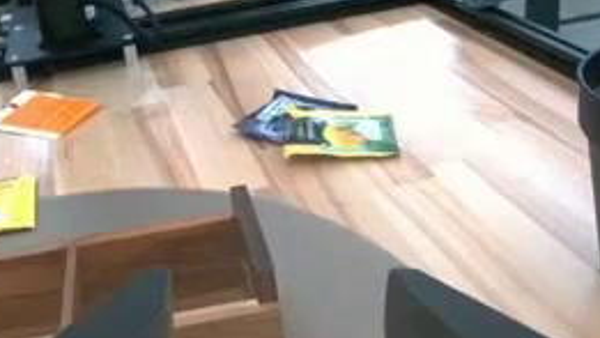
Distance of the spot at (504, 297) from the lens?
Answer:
359 mm.
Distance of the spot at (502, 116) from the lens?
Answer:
533 mm.
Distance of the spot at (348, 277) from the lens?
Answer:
379 mm.
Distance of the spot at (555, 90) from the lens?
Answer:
565 mm.
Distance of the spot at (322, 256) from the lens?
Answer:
397 mm.
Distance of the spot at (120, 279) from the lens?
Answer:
338 mm.
